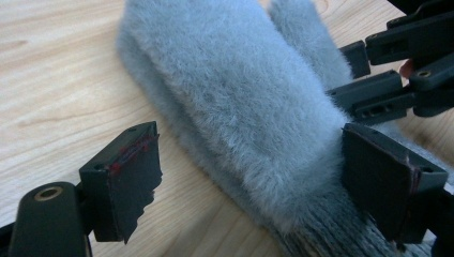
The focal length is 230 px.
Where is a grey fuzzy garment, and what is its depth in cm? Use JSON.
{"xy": [233, 69], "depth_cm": 11.7}
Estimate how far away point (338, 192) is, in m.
0.10
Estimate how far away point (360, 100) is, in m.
0.10
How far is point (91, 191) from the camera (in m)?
0.06
